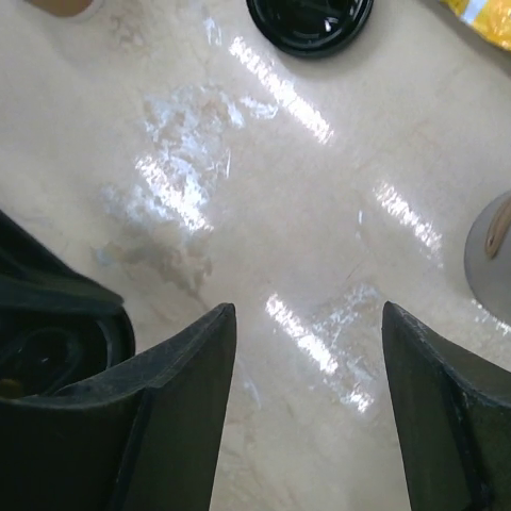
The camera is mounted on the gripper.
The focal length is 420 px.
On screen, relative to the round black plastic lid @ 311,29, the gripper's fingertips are lower.
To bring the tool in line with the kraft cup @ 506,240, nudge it right.
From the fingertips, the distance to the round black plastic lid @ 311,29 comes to 24.2 cm.
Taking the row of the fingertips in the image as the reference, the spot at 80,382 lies below it.
